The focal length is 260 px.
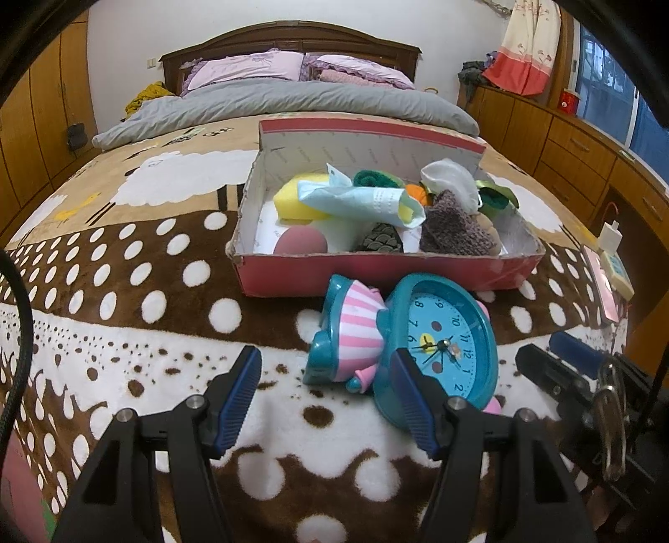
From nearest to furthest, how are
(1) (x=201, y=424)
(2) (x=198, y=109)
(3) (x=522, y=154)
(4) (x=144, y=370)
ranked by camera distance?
(1) (x=201, y=424) < (4) (x=144, y=370) < (2) (x=198, y=109) < (3) (x=522, y=154)

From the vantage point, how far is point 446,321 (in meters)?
0.165

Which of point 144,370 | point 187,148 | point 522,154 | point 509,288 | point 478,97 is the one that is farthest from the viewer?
point 478,97

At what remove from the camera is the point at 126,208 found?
28.5 cm

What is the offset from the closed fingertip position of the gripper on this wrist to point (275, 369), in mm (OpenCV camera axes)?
(-31, 19, 26)

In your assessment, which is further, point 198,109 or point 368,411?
point 198,109

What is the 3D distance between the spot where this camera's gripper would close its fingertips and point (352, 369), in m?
0.018

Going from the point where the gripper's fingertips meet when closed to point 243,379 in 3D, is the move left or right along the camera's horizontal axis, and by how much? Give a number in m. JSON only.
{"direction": "left", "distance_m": 0.031}

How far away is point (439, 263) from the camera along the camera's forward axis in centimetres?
16.7

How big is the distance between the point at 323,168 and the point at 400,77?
1554mm

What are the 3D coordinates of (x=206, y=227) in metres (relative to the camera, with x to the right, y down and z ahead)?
(-0.121, -0.060, 0.240)

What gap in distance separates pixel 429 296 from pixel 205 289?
0.172m

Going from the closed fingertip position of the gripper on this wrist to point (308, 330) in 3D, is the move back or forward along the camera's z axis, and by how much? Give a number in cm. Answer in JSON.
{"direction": "forward", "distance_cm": 4.9}

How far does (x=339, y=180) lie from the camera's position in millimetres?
196

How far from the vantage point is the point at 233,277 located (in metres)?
0.202

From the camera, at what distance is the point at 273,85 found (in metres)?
0.790

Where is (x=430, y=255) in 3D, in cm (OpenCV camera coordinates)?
(7.2, -2.0, 16.3)

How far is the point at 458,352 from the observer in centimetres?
14.9

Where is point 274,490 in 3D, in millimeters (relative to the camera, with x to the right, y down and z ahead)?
(-27, 112, 104)

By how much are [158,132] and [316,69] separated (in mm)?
977

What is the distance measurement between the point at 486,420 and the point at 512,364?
139 mm

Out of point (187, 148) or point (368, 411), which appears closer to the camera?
point (368, 411)

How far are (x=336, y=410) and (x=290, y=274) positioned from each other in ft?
0.305

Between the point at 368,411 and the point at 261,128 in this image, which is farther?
the point at 261,128

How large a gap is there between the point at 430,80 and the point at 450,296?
2.386 metres

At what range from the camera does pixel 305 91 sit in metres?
0.745

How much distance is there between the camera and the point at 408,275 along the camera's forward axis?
16.7cm
